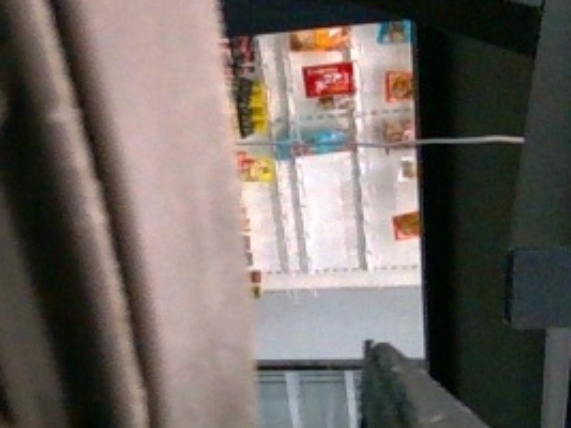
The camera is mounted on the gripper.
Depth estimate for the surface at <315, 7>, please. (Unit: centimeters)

66.1

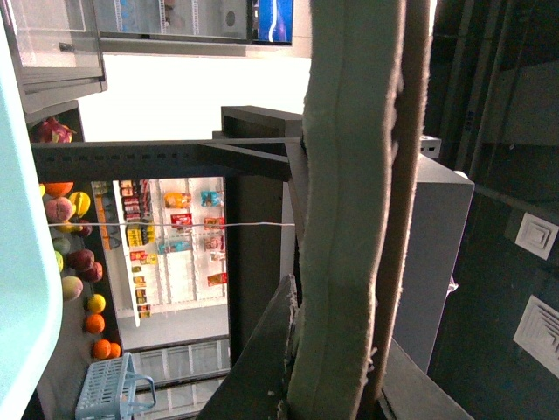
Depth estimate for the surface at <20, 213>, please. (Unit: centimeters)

19.2

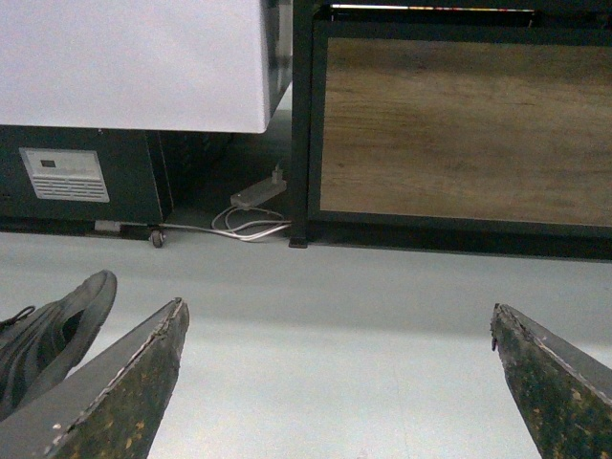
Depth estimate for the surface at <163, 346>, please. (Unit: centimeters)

8.4

